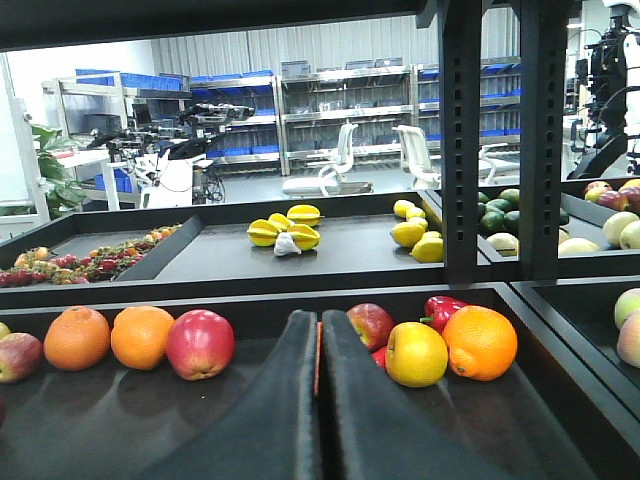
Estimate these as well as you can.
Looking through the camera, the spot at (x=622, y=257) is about 87.1 centimetres away.
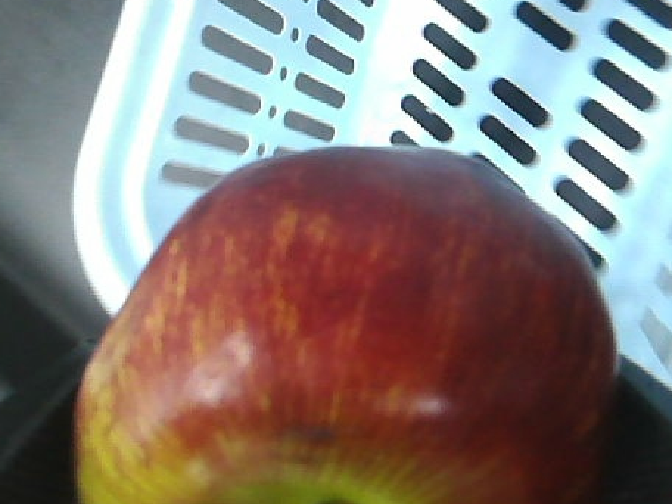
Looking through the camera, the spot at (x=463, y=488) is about 8.2 centimetres away.
